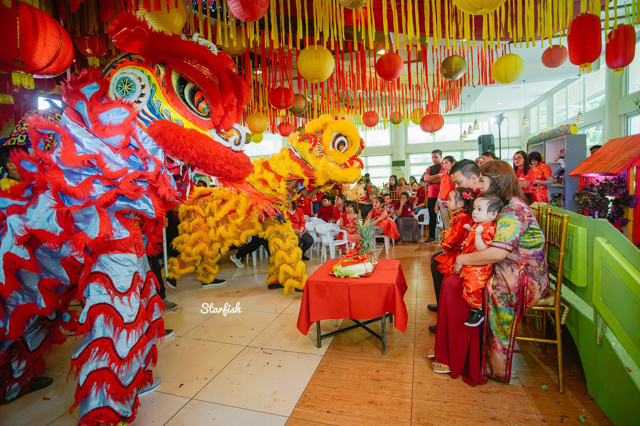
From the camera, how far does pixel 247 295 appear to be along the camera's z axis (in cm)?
352

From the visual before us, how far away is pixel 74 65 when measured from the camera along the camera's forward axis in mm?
3633

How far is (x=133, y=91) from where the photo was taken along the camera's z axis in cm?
157

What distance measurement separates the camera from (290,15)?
11.5 ft

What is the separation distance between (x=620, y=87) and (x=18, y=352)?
36.0ft

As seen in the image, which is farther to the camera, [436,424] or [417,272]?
[417,272]

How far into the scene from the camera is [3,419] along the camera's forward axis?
169 centimetres

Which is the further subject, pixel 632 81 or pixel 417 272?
pixel 632 81

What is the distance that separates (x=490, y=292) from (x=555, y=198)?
4145 mm

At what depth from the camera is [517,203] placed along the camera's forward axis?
6.06 feet

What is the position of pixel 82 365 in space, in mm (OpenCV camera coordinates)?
(-982, 631, 1396)

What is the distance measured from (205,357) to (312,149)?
2025 millimetres

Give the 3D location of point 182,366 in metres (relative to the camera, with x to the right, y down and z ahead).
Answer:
(-0.88, 0.99, 2.17)

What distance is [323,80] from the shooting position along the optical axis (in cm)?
362

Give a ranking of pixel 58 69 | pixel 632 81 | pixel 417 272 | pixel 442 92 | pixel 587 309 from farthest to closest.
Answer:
1. pixel 442 92
2. pixel 632 81
3. pixel 417 272
4. pixel 58 69
5. pixel 587 309

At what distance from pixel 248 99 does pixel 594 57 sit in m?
2.97

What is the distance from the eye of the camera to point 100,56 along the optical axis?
336 cm

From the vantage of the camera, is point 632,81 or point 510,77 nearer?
point 510,77

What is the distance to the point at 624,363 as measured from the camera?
4.33 ft

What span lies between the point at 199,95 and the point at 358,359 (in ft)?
6.03

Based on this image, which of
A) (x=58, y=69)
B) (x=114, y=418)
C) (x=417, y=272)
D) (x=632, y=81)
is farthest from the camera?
(x=632, y=81)

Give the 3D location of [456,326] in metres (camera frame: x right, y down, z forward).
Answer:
(0.77, 0.64, 1.91)

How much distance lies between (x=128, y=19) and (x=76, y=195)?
828 millimetres
